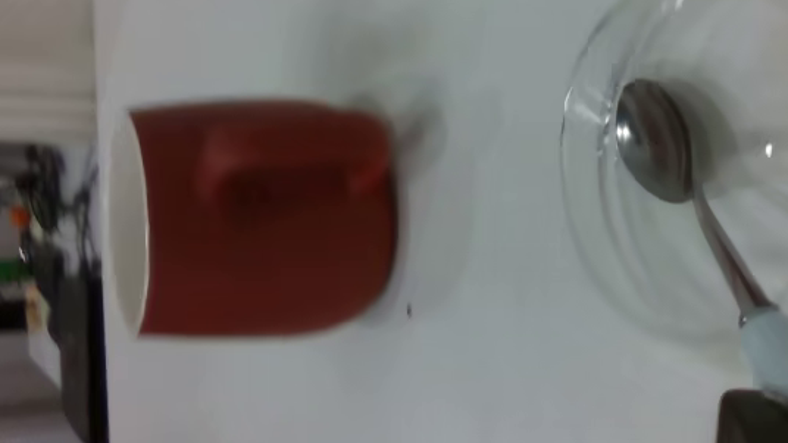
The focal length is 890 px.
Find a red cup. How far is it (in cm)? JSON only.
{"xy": [253, 208], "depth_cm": 29.5}
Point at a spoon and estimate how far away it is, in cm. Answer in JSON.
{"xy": [652, 131], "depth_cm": 19.9}
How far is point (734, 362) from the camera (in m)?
0.20
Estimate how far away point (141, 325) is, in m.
0.30
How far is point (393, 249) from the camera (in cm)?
33.3
